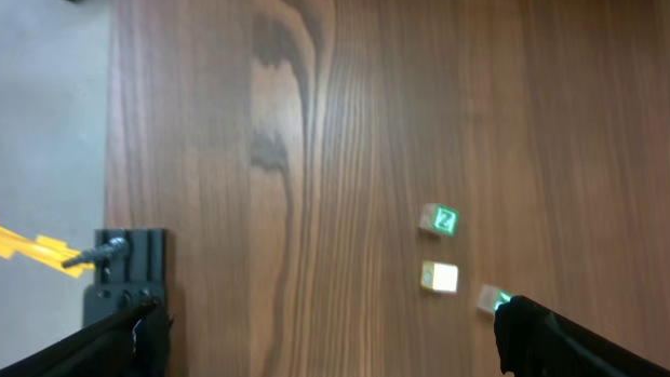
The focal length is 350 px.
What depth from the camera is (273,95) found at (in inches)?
15.94

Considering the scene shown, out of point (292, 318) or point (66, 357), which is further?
point (292, 318)

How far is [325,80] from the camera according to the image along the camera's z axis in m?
0.42

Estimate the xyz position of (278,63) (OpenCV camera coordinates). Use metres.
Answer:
(-0.066, -0.146, 0.410)

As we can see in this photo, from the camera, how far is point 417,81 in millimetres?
450

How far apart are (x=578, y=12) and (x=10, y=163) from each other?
752mm

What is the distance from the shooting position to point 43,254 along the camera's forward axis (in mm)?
337

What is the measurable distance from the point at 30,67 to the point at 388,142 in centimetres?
38.5

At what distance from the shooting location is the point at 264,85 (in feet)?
1.32

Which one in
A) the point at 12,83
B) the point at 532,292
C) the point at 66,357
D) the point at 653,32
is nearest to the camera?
the point at 66,357

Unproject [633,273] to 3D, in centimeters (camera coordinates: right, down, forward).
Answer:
(43.7, 12.5, 50.3)

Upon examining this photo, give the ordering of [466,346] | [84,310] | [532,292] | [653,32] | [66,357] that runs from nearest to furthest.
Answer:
[66,357] → [84,310] → [466,346] → [532,292] → [653,32]

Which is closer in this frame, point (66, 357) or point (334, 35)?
point (66, 357)

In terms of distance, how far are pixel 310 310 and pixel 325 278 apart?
1.54 inches

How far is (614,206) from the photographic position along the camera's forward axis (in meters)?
0.51

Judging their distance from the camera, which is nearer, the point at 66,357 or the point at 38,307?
the point at 66,357

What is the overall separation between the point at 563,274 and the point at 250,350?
0.42 m

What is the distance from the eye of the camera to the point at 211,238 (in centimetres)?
37.4

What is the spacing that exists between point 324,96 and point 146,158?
0.681 feet

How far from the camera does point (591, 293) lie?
482 millimetres

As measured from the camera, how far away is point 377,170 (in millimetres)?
425

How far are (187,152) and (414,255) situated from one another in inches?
11.26

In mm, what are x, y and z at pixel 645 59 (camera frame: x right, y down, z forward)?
(495, -205, 551)
